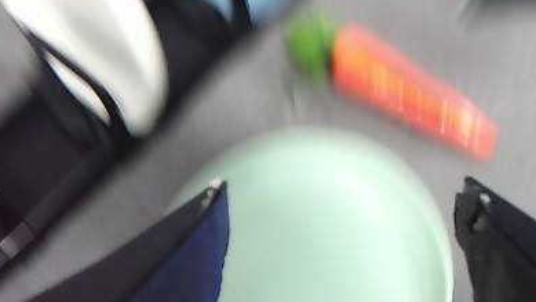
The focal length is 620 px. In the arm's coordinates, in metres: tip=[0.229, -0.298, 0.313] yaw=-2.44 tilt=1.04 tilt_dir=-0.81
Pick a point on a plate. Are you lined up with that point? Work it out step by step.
Plate: at (327, 273)
Going straight down, the gripper lands: below the image
Error right in the image: about -0.047 m
Error up in the image: about 0.101 m
Image right, in the arm's axes = (cos(yaw), sin(yaw)) = (cos(-2.44), sin(-2.44)) = (-0.764, -0.645)
Image up, in the arm's axes = (-sin(yaw), cos(yaw)) = (0.645, -0.764)
Move = error right * image right + error up * image up = -0.047 * (-0.764, -0.645) + 0.101 * (0.645, -0.764) = (0.101, -0.047) m
Target = tip + move = (0.229, -0.298) + (0.101, -0.047) = (0.330, -0.345) m
Distance to move = sqrt(0.101^2 + (-0.047)^2) = 0.111 m
Lined up (within 0.02 m)? 0.111 >= 0.02, so no
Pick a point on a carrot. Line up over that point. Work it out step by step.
Carrot: at (411, 90)
Going straight down, the gripper lands: below the image
Error right in the image: about 0.022 m
Error up in the image: about 0.232 m
Image right, in the arm's axes = (cos(yaw), sin(yaw)) = (cos(-2.44), sin(-2.44)) = (-0.764, -0.645)
Image up, in the arm's axes = (-sin(yaw), cos(yaw)) = (0.645, -0.764)
Move = error right * image right + error up * image up = 0.022 * (-0.764, -0.645) + 0.232 * (0.645, -0.764) = (0.133, -0.191) m
Target = tip + move = (0.229, -0.298) + (0.133, -0.191) = (0.362, -0.489) m
Distance to move = sqrt(0.133^2 + (-0.191)^2) = 0.233 m
Already lined up (within 0.02 m)? 0.233 >= 0.02, so no
